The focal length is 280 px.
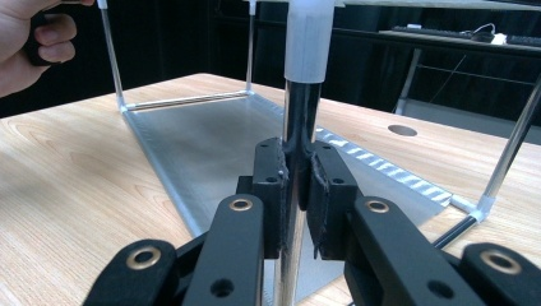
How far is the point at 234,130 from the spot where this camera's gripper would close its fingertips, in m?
0.345

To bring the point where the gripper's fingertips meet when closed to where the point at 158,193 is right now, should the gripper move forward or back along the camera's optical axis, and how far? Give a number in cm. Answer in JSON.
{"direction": "forward", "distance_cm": 18.4}

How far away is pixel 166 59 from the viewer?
143.7 centimetres

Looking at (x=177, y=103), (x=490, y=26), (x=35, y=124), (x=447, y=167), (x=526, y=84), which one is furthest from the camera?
(x=526, y=84)

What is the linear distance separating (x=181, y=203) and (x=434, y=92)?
178.9 centimetres

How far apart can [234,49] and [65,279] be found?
153.5 cm

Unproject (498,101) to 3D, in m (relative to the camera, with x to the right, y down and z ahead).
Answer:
(1.298, -0.293, 1.563)

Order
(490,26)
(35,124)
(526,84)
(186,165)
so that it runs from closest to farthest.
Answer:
(186,165) → (35,124) → (490,26) → (526,84)

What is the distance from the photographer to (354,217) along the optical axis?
7.3 cm

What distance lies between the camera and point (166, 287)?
53mm

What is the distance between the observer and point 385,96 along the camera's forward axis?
1.811 metres

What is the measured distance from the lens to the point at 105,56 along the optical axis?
1.167 metres

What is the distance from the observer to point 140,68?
1.347 meters

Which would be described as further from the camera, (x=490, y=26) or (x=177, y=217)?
(x=490, y=26)

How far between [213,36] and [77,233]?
149.1 cm

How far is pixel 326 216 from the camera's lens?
0.256 ft

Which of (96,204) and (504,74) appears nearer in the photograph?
(96,204)

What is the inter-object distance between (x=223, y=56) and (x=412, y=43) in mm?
994

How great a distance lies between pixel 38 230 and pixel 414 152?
46.3 cm

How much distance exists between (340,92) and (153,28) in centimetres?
115.0

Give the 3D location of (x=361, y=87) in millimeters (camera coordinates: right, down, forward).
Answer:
(546, -390, 1644)

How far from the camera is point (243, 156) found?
37.7 centimetres

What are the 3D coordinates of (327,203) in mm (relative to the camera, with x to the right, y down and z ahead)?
(16, 14, 77)

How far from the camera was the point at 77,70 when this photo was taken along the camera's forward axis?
1.089 metres

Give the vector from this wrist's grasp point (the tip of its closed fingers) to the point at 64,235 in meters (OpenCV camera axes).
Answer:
(-0.185, 0.064, 0.125)

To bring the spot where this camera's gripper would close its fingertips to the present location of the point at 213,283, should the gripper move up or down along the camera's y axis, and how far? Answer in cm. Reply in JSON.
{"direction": "down", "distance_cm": 1.7}

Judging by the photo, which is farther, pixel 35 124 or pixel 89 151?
pixel 35 124
